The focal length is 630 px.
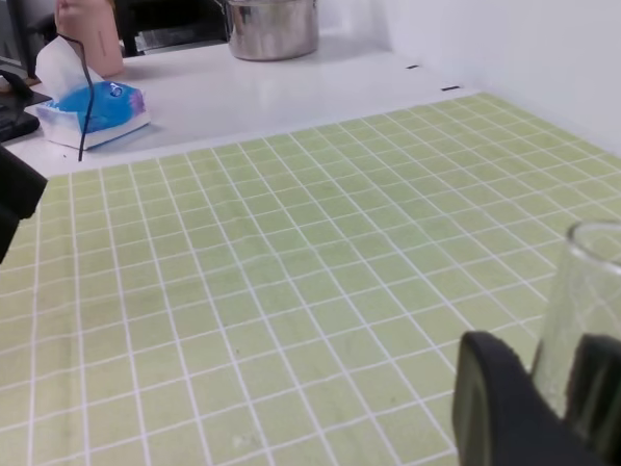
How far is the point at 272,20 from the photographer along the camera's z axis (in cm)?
127.0

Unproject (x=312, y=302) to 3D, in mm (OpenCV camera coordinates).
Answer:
(2, 63, 574)

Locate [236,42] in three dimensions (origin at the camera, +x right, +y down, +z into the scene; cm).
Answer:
(-15.4, -39.6, 132.8)

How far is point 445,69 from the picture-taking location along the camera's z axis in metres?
1.134

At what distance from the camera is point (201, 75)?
1.234 meters

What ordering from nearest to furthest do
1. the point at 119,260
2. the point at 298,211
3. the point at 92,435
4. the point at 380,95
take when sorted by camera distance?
the point at 92,435 → the point at 119,260 → the point at 298,211 → the point at 380,95

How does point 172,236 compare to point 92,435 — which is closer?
point 92,435

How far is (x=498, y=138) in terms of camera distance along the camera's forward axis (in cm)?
87.2

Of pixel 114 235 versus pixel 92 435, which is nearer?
pixel 92 435

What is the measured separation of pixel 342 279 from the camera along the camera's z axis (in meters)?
0.604

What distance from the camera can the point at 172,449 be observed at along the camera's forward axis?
1.425 ft

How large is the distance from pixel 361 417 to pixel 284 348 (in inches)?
3.79

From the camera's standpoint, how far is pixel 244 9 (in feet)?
4.176

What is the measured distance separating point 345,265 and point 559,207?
0.254 m

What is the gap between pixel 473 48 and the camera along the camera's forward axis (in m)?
1.045

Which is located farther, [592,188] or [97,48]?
[97,48]

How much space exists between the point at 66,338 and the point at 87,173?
364 mm

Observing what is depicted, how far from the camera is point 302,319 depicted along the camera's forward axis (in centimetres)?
55.2

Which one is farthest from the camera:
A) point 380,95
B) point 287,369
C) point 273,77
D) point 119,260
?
point 273,77

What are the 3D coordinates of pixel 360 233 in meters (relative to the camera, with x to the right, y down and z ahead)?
(0.053, 0.001, 0.675)

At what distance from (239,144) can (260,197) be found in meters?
0.179

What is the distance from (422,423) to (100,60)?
107.1cm

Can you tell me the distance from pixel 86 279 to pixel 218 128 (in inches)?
16.55
